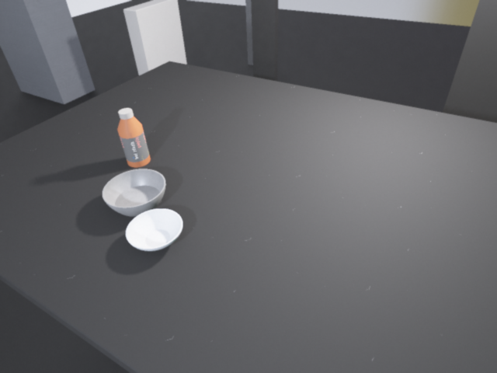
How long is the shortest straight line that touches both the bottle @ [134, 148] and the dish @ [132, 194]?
71 millimeters.
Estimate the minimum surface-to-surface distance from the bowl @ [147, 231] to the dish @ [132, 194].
13 millimeters.
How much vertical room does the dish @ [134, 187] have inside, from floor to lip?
34 millimeters.
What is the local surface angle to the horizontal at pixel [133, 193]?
0 degrees.
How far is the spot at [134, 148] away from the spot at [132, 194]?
124 millimeters.
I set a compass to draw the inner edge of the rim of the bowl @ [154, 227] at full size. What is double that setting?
98 millimeters.
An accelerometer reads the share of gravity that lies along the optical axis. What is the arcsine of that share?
39 degrees.
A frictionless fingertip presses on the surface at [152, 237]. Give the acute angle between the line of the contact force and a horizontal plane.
90 degrees.
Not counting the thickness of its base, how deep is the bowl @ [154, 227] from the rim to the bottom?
28 millimeters.
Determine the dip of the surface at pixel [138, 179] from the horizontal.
64 degrees.
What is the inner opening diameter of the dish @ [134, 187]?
123 millimeters.
